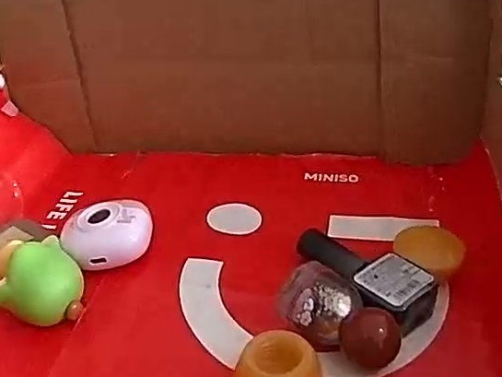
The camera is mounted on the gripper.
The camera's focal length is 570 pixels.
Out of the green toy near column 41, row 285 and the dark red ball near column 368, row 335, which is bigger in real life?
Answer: green toy
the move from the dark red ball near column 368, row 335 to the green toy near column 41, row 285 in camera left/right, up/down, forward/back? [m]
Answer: left by 0.145 / up by 0.018 / forward by 0.040
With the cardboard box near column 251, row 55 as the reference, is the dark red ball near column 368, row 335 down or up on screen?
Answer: down
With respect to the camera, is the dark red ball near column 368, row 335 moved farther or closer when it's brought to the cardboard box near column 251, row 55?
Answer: farther
